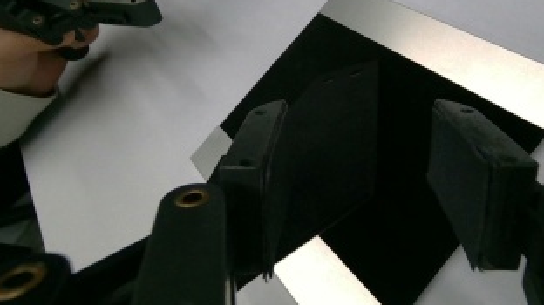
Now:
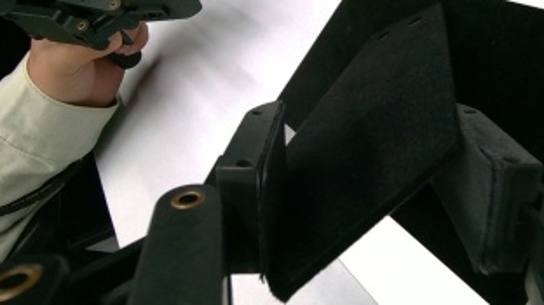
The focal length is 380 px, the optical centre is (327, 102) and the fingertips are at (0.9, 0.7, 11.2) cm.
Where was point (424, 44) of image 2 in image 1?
[360, 97]
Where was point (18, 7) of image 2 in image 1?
out of view
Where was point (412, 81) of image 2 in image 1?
[347, 130]
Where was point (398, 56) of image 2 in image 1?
[338, 103]
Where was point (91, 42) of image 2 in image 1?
[44, 37]
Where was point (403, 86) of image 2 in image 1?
[340, 133]
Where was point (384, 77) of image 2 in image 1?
[326, 121]
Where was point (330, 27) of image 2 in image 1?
[283, 60]
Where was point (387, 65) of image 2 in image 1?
[330, 110]
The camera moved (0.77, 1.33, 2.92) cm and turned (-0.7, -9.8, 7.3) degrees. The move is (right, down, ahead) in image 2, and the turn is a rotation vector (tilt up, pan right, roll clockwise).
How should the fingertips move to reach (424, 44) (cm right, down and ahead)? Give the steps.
Match in image 1: (360, 97)
Lens distortion: small
Corrected for the turn = (360, 97) rotated by (0.7, 9.8, -7.3) degrees = (426, 84)
Disparity in y = 84 - 44 = 40 px
Pixels from centre = 84 - 102 = -18 px
Depth = (focal length * move down - pixels from centre * move ahead) / disparity = (380 * 1.33 - (-18) * 2.92) / 40 = (505.4 - (-52.56)) / 40 = 557.96 / 40 = 13.9 cm
Right of the camera = (x - centre x) * depth / focal length = (424 - 327) * 13.9 / 380 = 3.5 cm
Down from the camera = (y - centre y) * depth / focal length = (44 - 102) * 13.9 / 380 = -2.1 cm
Offset = (right, down, depth) - fingertips = (3.5, -2.1, 13.9) - (0.9, 0.7, 11.2) = (2.6, -2.8, 2.7) cm
Would closing now pinch that exact spot? no
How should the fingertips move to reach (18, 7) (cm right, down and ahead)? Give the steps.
Match in image 1: out of view, so can't triangulate
Depth by eye ~ 23.7 cm
Right of the camera ~ -19.5 cm
Down from the camera ~ -6.0 cm
Offset = (right, down, depth) - fingertips = (-19.5, -6.0, 23.7) - (0.9, 0.7, 11.2) = (-20.4, -6.7, 12.5) cm
Would closing now pinch that exact spot? no
